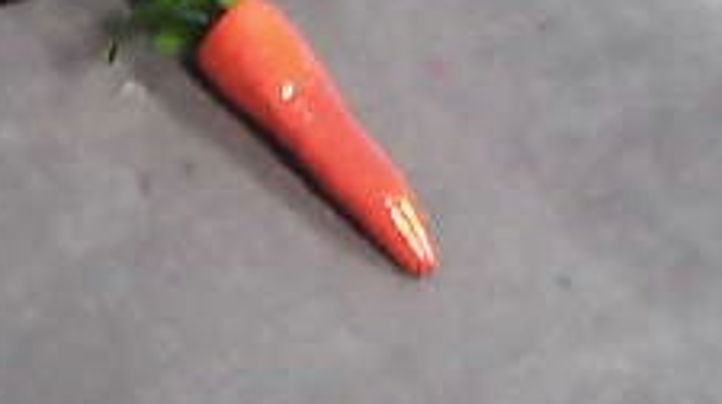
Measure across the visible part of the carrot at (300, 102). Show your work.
Physical span ≈ 3.4 cm
Opposite edges: (268, 137), (325, 75)
Span in pixels = sqrt((325 - 268)^2 + (137 - 75)^2) = 84 px
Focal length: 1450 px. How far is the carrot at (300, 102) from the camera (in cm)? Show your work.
Depth = focal length * physical span / span in pixels = 1450 * 3.4 / 84 = 58.7 cm
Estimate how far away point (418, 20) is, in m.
0.71
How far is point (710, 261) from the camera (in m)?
0.65
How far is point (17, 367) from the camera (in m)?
0.49
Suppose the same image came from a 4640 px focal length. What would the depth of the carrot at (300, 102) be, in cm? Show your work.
Depth = focal length * physical span / span in pixels = 4640 * 3.4 / 84 = 187.8 cm
